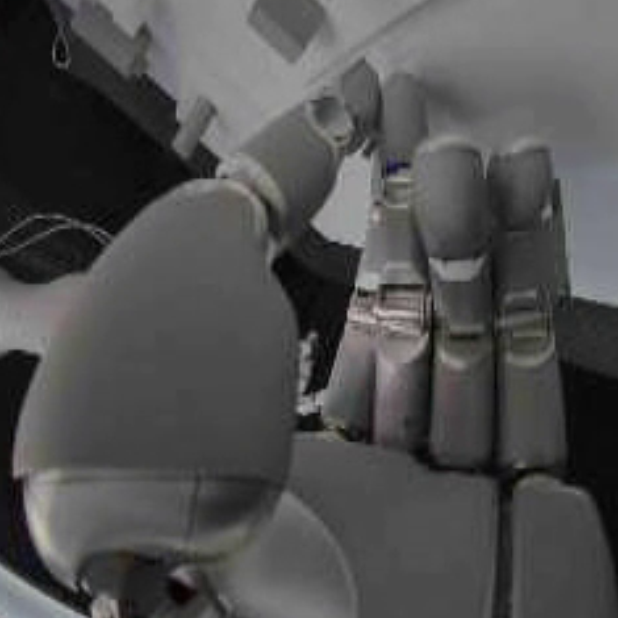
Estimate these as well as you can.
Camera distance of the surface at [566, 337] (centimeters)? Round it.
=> 23 cm
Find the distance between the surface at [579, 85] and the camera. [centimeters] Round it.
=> 8 cm
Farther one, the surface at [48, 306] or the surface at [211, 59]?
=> The surface at [48, 306]
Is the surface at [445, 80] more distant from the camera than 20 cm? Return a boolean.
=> False
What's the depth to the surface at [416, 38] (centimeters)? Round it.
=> 10 cm
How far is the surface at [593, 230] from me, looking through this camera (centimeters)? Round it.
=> 12 cm
